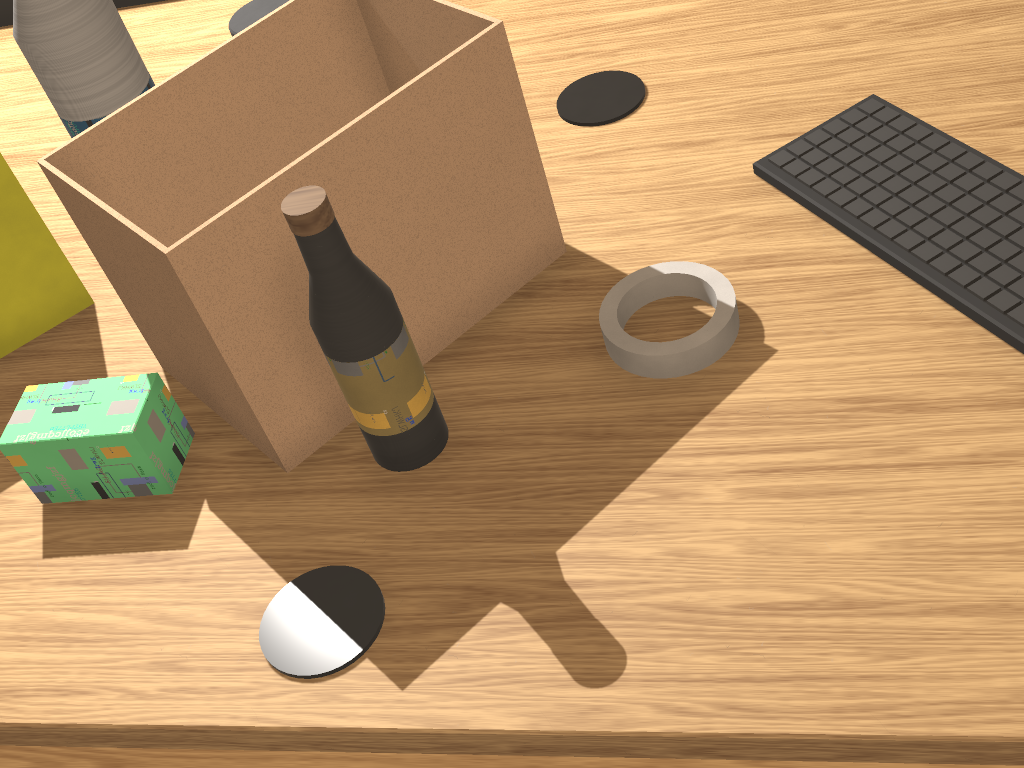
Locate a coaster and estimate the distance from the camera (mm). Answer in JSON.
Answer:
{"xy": [322, 622], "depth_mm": 875}

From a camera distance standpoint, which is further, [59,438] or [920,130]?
[920,130]

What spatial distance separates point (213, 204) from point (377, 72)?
18.7 cm

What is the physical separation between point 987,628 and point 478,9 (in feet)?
3.02

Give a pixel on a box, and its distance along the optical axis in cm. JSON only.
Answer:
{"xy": [98, 439], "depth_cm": 96.5}

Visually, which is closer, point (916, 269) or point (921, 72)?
point (916, 269)

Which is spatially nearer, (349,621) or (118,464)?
(349,621)

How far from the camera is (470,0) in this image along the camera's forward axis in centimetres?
144.2

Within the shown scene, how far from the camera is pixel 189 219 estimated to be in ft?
3.51

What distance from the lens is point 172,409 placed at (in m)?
1.01

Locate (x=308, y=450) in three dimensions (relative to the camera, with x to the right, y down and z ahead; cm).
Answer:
(-15.5, 5.1, 99.4)

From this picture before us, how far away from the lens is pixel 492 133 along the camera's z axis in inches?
38.70

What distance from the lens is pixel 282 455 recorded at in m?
0.98

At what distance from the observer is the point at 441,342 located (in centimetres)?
104.1

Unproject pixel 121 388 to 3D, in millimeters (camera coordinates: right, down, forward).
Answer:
(-298, 3, 994)

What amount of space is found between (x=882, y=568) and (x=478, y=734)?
0.27m

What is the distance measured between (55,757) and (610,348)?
1.29 metres

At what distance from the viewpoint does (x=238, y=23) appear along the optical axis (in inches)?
51.96

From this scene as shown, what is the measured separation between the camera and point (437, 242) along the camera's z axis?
992 millimetres
